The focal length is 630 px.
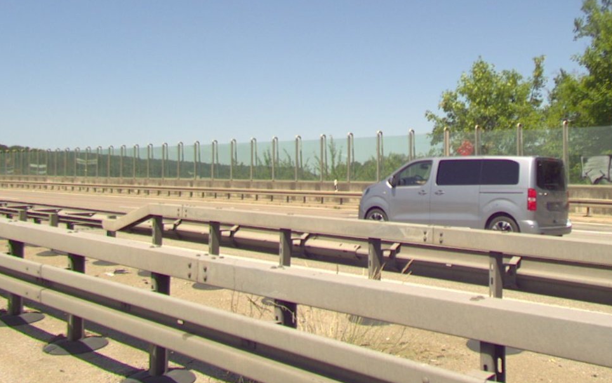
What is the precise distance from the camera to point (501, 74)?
3516 cm

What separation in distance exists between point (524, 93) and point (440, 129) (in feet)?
16.1

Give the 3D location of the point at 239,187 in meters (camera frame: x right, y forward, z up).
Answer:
(-3.95, 39.08, 0.28)

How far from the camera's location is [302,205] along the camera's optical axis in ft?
111

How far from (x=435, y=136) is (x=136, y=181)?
2526 centimetres

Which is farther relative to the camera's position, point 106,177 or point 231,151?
point 106,177

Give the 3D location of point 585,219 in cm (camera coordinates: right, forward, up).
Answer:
(502, 1100, -50)

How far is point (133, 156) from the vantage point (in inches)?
1914

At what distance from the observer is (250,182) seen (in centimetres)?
3844

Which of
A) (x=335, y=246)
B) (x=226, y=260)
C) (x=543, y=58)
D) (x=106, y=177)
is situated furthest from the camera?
(x=106, y=177)

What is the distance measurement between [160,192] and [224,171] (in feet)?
18.8

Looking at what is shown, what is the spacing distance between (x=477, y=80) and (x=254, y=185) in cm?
1457

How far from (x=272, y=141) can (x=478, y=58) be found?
12.6 metres

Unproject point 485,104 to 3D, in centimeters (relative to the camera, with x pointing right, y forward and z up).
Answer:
(910, 3107, 427)

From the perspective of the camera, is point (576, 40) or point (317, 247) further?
point (576, 40)

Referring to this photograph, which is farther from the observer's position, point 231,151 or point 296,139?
point 231,151

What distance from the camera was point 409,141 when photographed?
97.3 ft

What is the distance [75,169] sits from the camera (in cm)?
5620

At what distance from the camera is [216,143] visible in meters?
41.5

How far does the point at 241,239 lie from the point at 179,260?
2.81 meters

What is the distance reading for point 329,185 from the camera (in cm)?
3354

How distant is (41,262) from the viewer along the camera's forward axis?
33.5 ft

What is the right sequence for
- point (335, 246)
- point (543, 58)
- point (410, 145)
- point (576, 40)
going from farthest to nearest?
point (576, 40) > point (543, 58) > point (410, 145) > point (335, 246)
